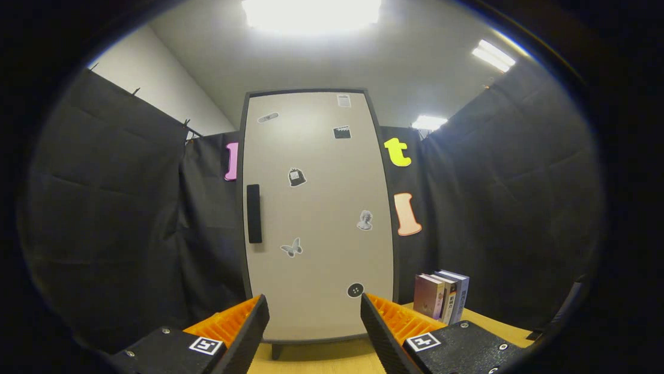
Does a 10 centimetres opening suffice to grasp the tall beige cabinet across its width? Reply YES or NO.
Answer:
NO
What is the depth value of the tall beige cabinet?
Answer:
43.4 centimetres
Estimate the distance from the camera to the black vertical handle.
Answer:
40.6 centimetres
